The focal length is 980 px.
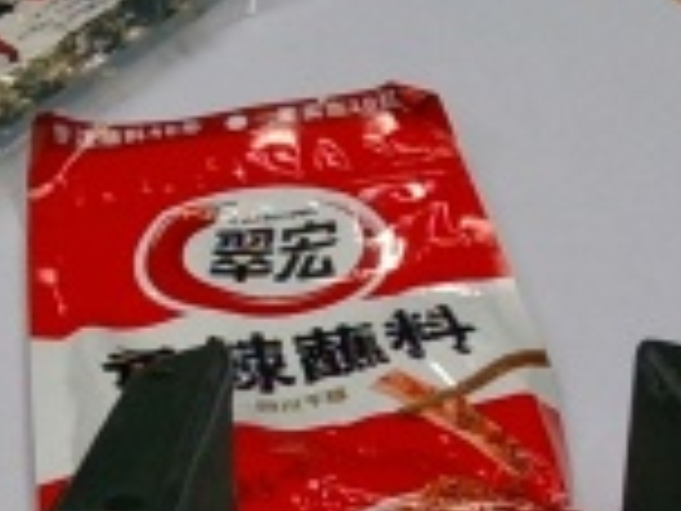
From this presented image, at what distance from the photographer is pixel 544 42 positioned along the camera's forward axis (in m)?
0.454

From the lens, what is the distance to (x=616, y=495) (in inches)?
10.46

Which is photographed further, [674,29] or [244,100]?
[674,29]

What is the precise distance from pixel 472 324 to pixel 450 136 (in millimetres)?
97

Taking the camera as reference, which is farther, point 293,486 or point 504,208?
point 504,208

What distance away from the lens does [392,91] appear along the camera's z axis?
379 mm

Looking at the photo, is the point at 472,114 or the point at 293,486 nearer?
the point at 293,486

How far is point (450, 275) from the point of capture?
324 mm

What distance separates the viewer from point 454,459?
0.832ft

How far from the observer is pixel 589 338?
31.2 cm

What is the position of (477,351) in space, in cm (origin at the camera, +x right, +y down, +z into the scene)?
(4.1, 2.9, 28.9)

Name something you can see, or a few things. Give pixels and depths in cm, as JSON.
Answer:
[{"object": "red sauce packet", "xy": [320, 351], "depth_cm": 29.4}]

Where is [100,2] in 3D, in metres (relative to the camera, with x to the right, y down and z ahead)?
(-0.107, -0.112, 0.448)

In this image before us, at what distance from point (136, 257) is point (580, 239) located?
155 mm

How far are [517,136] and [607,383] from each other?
13.2 cm

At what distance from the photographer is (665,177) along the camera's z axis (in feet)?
1.239

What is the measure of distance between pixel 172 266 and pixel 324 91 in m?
0.129

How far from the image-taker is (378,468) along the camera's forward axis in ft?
0.806
